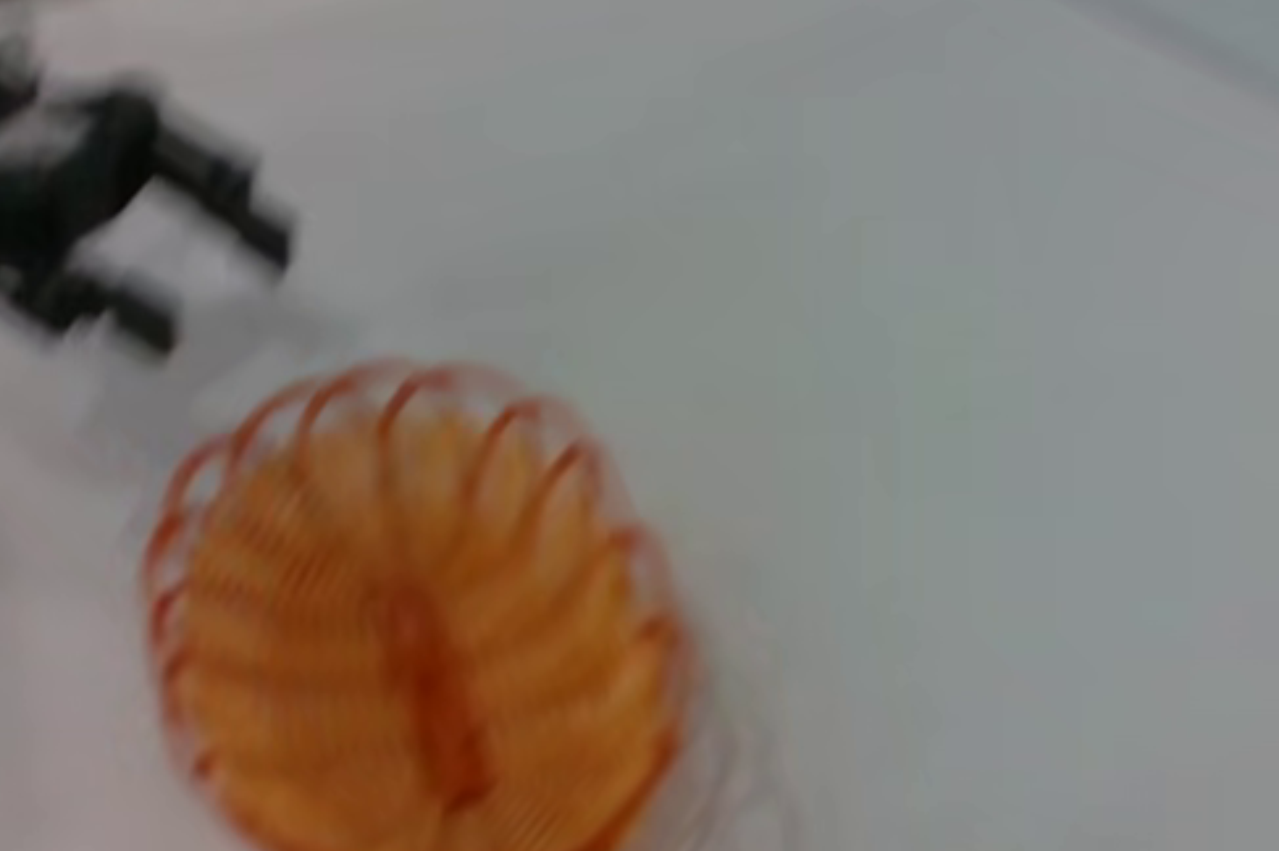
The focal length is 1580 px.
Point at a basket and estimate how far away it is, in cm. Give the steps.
Location: (418, 639)
Edges: (163, 705), (668, 579)
Apparent span = √((668 - 163)² + (705 - 579)²) = 520 px
Actual span ≈ 14.0 cm
Distance = focal length × actual span / apparent span = 1580 × 14.0 / 520 = 42.5 cm
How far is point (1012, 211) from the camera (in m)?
0.568
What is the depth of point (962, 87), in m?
0.638
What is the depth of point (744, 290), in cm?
54.8
